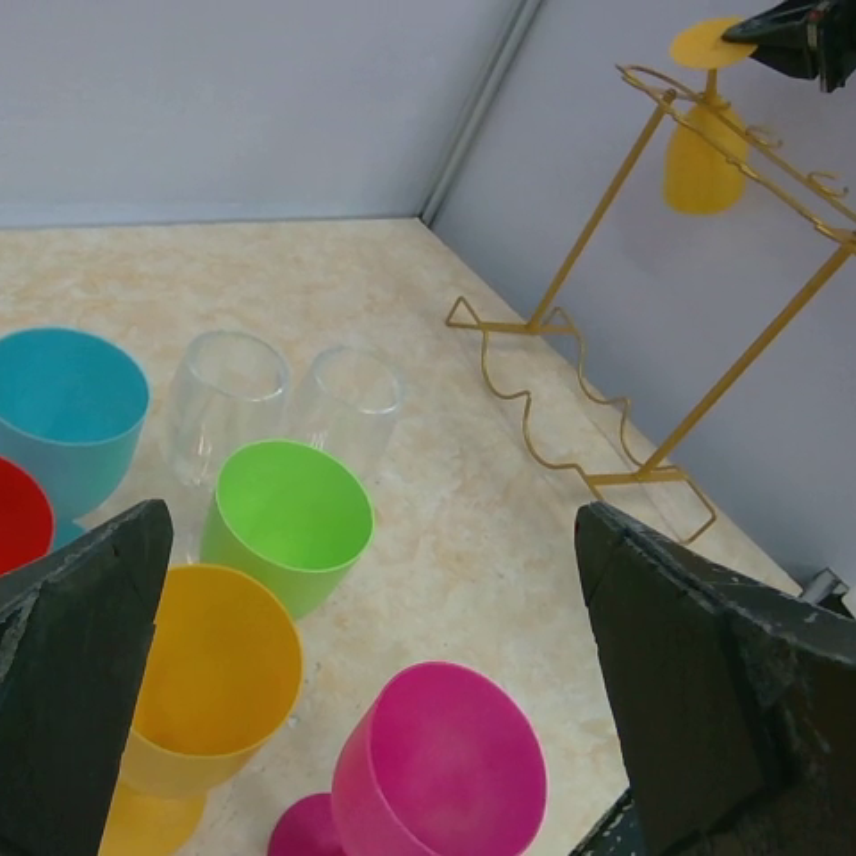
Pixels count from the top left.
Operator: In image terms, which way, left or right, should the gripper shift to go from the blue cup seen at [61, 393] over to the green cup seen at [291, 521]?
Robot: right
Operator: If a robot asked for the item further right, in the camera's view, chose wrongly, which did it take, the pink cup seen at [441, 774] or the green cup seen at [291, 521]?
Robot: the green cup
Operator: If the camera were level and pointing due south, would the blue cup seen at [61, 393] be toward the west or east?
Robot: east
